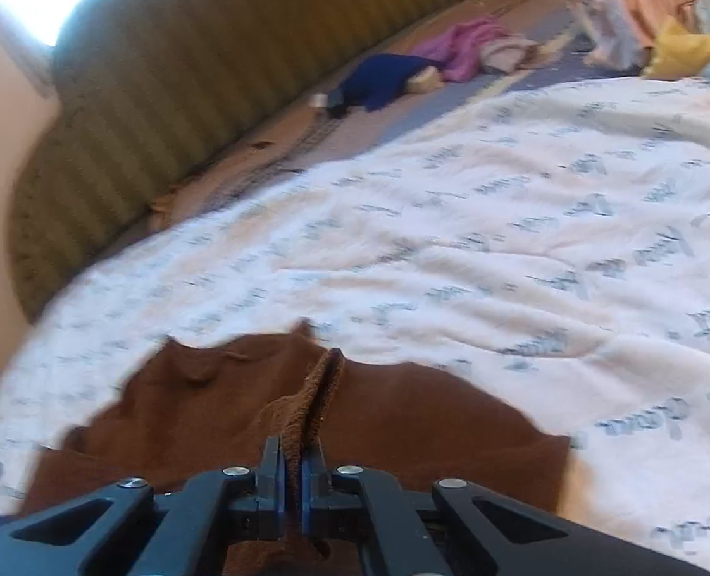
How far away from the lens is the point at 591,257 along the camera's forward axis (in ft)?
0.971

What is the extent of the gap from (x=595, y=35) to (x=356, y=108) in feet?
1.624

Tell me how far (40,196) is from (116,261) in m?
0.433

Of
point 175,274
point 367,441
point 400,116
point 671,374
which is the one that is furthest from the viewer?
point 400,116

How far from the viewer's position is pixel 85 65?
34.51 inches

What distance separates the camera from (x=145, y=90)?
3.187ft

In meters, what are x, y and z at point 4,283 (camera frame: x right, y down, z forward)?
(-0.822, -0.032, 0.901)

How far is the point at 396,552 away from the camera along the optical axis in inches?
2.44

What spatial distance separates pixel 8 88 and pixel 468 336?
3.715ft

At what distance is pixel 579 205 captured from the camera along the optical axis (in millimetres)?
334

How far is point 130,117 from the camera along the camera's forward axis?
0.968 metres

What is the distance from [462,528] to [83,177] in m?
1.116

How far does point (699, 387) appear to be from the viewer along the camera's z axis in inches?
7.49

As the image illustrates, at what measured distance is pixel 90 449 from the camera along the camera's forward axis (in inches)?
14.87

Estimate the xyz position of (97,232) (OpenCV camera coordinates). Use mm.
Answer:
(-595, -142, 986)

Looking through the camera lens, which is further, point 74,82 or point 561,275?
point 74,82

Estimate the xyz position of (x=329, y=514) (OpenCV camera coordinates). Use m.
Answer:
(-0.004, 0.045, 0.086)

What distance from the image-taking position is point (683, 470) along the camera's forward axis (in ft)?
0.562

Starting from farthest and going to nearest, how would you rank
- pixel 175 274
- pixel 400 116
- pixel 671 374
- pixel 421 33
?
pixel 421 33 > pixel 400 116 > pixel 175 274 > pixel 671 374

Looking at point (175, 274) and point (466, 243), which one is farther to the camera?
point (175, 274)

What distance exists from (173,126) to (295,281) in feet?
2.651

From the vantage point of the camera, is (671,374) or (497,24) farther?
(497,24)

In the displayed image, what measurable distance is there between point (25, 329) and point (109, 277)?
531 millimetres
